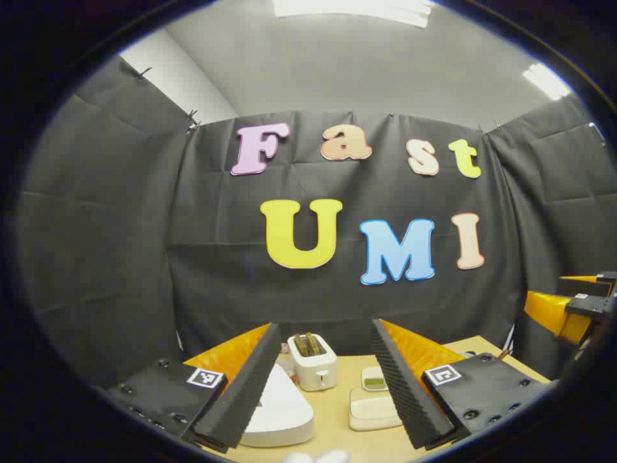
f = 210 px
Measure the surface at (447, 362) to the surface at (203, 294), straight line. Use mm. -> 1066 mm or so.
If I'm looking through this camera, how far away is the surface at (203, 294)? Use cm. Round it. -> Depth: 90 cm.
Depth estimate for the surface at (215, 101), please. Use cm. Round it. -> The surface at (215, 101) sits about 188 cm away.
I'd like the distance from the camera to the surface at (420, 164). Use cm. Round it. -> The camera is 91 cm from the surface at (420, 164).
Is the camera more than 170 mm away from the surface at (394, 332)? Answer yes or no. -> no
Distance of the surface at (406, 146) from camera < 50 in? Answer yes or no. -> yes
